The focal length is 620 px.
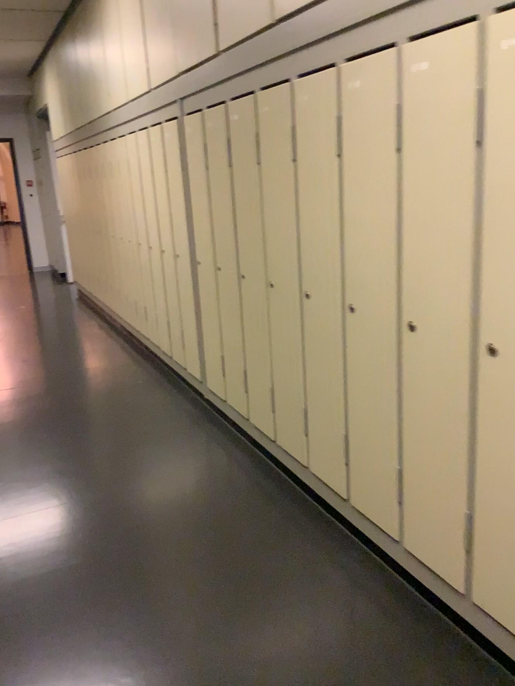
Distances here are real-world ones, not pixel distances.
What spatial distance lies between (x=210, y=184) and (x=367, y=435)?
165 centimetres

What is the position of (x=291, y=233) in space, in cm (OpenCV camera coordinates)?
(14, -44, 246)

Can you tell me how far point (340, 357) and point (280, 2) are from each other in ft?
4.22

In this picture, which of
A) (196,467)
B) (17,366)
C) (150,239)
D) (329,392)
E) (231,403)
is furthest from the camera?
(17,366)

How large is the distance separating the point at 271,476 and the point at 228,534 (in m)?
0.51

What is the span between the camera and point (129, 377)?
4.56 meters

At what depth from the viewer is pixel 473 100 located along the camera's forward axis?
1.49 m

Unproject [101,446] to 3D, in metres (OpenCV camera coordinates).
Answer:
(-0.87, 0.58, 3.43)

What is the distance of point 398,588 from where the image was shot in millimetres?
2144

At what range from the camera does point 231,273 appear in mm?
3144

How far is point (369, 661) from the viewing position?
186 cm

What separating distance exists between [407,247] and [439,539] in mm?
904

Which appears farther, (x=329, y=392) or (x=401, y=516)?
(x=329, y=392)

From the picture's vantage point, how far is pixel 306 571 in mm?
2279

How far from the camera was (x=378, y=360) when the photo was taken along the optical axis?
2.06 m

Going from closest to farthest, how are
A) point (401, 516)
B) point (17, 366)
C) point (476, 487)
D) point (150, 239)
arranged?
1. point (476, 487)
2. point (401, 516)
3. point (150, 239)
4. point (17, 366)

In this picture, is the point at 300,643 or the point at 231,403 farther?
the point at 231,403

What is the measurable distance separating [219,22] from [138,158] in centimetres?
187

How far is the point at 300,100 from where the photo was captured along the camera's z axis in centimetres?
225

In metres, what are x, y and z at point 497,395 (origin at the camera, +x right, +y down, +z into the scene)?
(0.62, 0.14, 1.60)

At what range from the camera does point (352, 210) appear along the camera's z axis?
2015 mm

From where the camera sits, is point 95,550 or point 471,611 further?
point 95,550

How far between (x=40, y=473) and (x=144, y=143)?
2.37 meters
